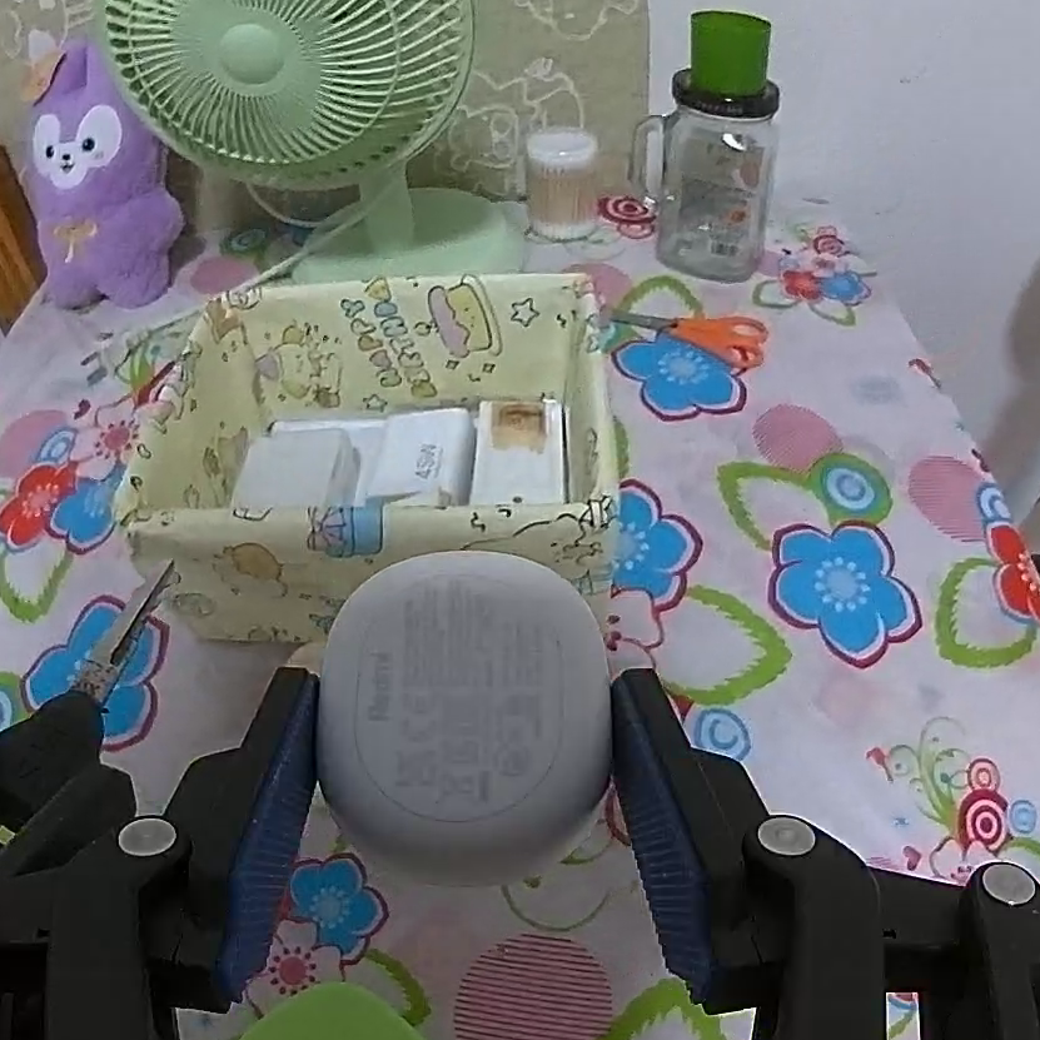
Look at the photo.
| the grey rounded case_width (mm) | 43 |
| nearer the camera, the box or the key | key |
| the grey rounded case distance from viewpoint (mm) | 106 |
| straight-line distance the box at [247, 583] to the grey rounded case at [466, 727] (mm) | 222 |
